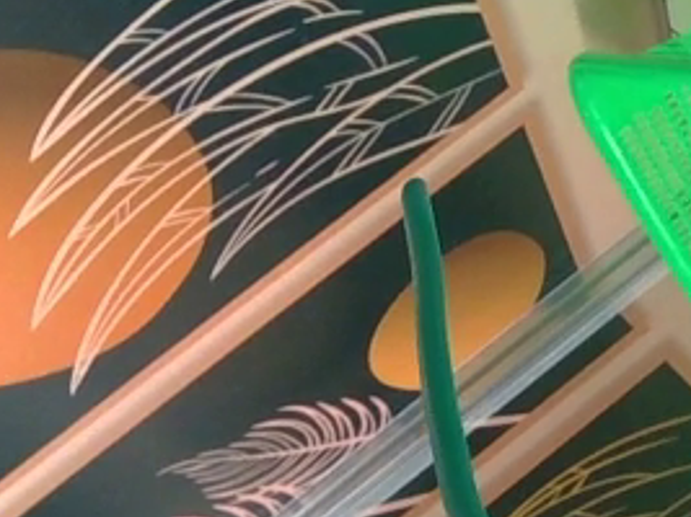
<question>Please identify which of the point at <324, 505> and the point at <58, 133> is nearest the camera.</question>
<answer>point at <58, 133></answer>
<question>depth check: the point at <389, 3> vs the point at <433, 161>, which is farther</question>
<answer>point at <433, 161></answer>
<question>Depth-wise, which is further back, the point at <311, 466> or the point at <405, 107>?</question>
<answer>point at <311, 466></answer>
<question>What's the z-distance of the point at <273, 177> from the camera in centimetres? Leave out the unit.</question>
<answer>67.4</answer>
<question>What's the spatial distance between the point at <58, 133> and the point at <324, 505> in centimetres? Leave out the unit.</question>
<answer>46.7</answer>
<question>The point at <405, 107> and the point at <389, 3>: distance in centimetres? Leave out the unit.</question>
<answer>8.0</answer>
